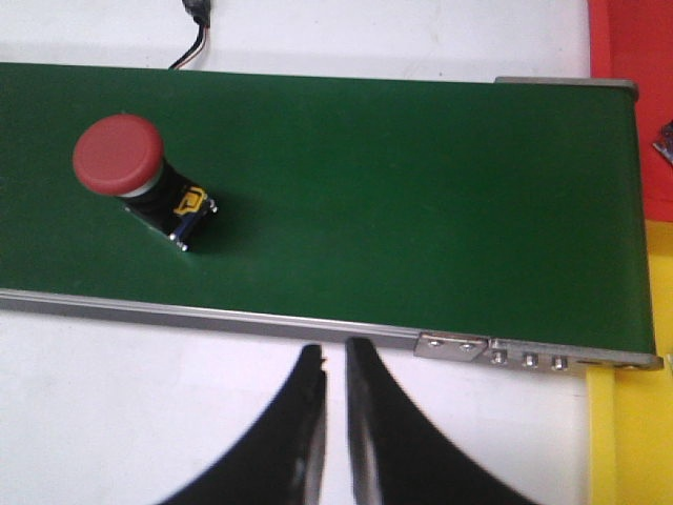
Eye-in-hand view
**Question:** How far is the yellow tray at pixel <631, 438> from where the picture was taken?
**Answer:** ~29.3 centimeters

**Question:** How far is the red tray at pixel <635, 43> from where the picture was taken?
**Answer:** ~38.1 centimeters

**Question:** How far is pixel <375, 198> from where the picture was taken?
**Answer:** ~28.4 centimeters

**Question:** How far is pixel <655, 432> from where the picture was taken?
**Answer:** ~29.3 centimeters

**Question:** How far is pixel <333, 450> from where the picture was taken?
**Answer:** ~30.7 centimeters

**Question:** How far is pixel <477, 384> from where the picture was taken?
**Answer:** ~31.1 centimeters

